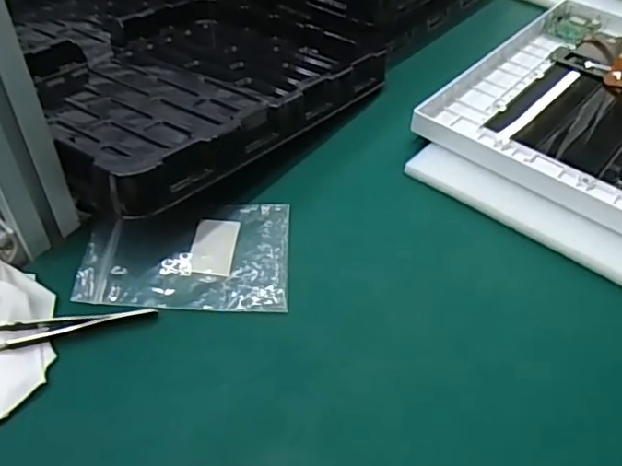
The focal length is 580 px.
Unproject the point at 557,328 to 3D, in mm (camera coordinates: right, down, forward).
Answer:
(148, 57, 352)

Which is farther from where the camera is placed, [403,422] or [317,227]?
[317,227]

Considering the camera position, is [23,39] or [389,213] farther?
[23,39]

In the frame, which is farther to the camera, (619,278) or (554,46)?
(554,46)

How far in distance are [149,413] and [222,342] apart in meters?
0.059

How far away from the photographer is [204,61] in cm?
54.5

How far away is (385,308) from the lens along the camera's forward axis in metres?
0.367

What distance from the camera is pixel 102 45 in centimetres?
57.4

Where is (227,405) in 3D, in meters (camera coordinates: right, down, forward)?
(-0.046, 0.094, 0.314)

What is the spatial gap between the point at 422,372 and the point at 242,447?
11.0cm

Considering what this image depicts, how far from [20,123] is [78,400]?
15.7 centimetres

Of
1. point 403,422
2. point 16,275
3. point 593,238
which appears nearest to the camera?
point 403,422

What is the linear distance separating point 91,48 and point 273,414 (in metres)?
0.422

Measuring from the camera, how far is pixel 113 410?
307 millimetres

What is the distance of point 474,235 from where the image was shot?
41.5 cm

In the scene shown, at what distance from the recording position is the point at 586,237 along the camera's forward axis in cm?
40.2

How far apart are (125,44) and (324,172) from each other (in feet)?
0.863

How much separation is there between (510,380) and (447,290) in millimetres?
72

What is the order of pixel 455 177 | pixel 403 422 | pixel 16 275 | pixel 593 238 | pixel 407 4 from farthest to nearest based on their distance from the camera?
1. pixel 407 4
2. pixel 455 177
3. pixel 593 238
4. pixel 16 275
5. pixel 403 422

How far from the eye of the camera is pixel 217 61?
541 mm

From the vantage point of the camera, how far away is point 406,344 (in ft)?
1.138

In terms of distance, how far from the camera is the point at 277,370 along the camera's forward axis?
33.2 cm

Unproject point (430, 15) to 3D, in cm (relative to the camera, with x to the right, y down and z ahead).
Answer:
(12.5, -22.8, 60.8)
